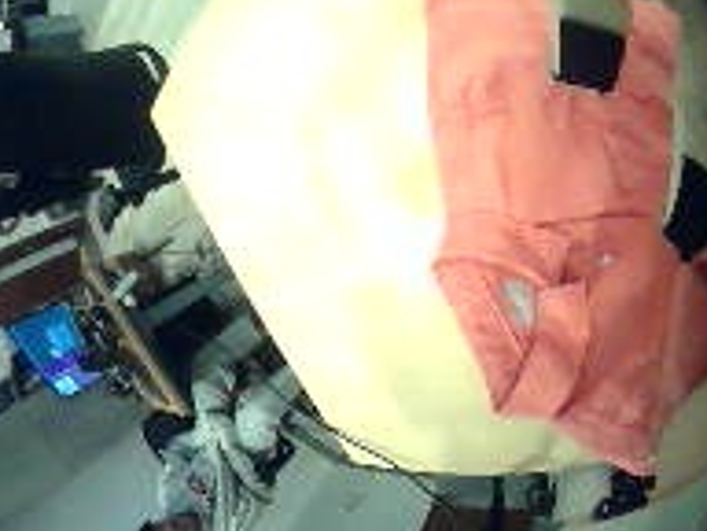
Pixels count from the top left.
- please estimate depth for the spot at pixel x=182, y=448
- about 109.2 cm
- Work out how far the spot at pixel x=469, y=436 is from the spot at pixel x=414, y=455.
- about 11.8 cm
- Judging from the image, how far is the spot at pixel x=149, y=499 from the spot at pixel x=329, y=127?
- about 234.1 cm
